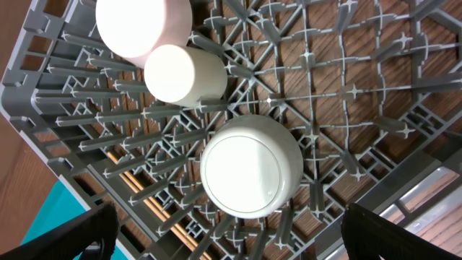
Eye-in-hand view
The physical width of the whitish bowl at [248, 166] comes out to 11.3 centimeters.
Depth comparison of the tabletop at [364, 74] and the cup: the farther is the tabletop.
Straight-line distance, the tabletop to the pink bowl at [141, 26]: 26.1 centimeters.
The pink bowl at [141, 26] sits 25.9 centimeters from the camera.
